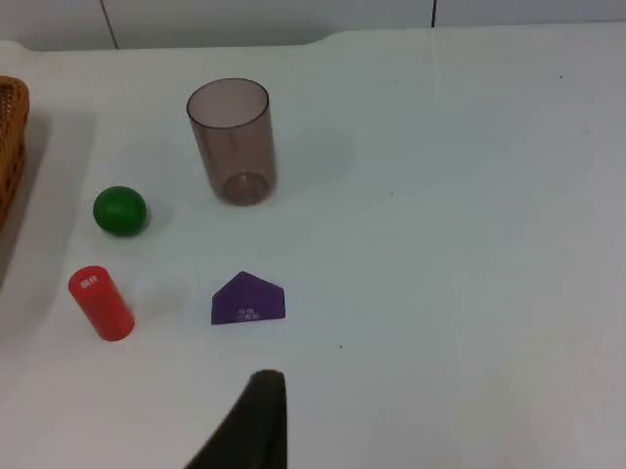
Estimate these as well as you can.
width (the purple block): 57mm
the cup tip-to-tip length: 111mm
range to the purple block: 485mm
the cup - width: 63mm
